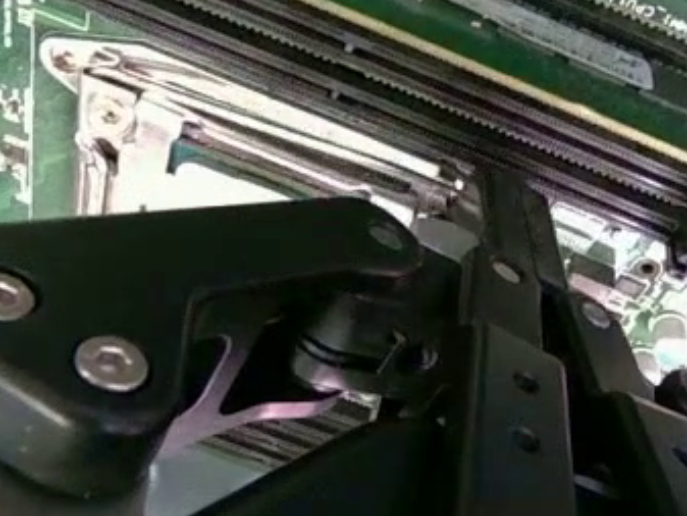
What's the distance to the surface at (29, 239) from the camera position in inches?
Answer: About 3.4 in.
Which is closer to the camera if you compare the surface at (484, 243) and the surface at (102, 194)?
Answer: The surface at (484, 243).
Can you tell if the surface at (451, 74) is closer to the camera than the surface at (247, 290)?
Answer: No.
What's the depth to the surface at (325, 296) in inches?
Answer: About 4.3 in.
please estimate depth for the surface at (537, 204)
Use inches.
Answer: About 5.9 in.
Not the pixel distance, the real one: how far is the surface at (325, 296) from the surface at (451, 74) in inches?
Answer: About 2.2 in.
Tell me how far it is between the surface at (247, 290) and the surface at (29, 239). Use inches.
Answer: About 0.9 in.
